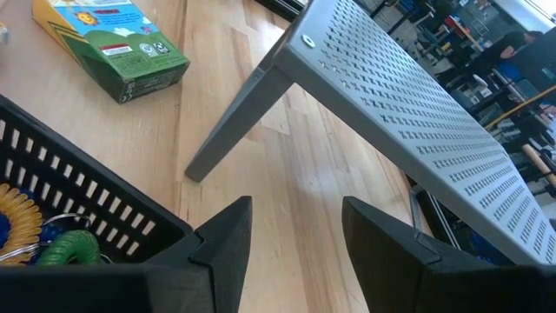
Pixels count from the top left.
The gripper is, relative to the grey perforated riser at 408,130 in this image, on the left.
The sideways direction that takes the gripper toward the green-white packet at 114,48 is left.
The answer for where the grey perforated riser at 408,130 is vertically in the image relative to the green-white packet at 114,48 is down.
